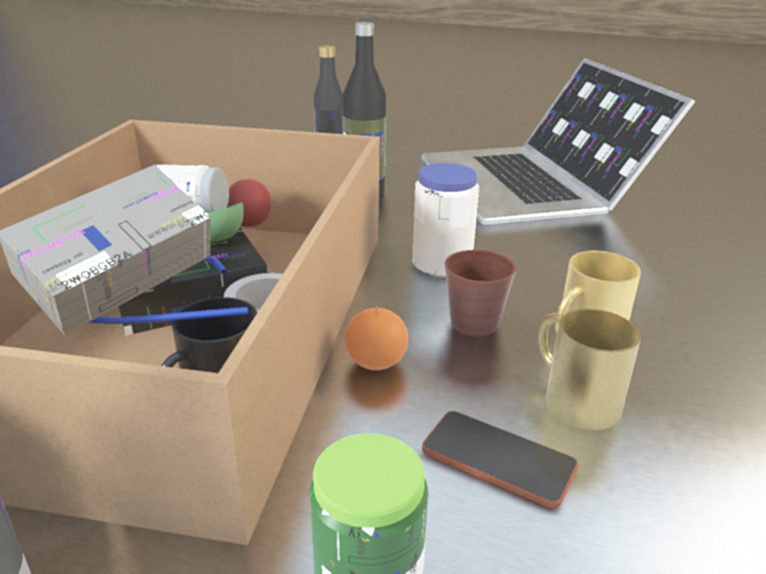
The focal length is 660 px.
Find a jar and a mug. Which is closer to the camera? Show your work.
Jar: pixel (443, 214), depth ~ 90.2 cm
Mug: pixel (589, 371), depth ~ 64.4 cm
Depths: 64.4 < 90.2
Answer: mug
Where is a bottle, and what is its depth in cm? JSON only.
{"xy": [327, 96], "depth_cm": 129.4}
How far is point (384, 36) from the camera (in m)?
2.776
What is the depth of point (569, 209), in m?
1.150
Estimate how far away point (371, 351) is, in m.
0.723
